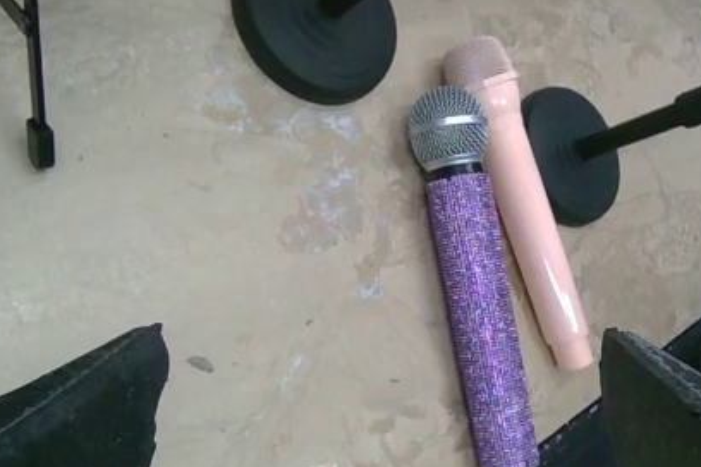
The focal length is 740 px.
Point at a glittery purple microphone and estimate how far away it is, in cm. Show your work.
Location: (449, 119)
Edge pixels: (443, 286), (508, 276)
Size in the image = √((508 - 443)² + (286 - 276)²) = 66 px
Physical size ≈ 4.0 cm
Depth = focal length · physical size / size in the image = 740 · 4.0 / 66 = 44.8 cm
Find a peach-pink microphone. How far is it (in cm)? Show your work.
Location: (478, 66)
Edge pixels: (467, 41), (590, 363)
Size in the image = √((590 - 467)² + (363 - 41)²) = 345 px
Physical size ≈ 23.4 cm
Depth = focal length · physical size / size in the image = 740 · 23.4 / 345 = 50.2 cm
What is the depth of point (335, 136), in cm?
44.6
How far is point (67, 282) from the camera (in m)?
0.335
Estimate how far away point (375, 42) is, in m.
0.466
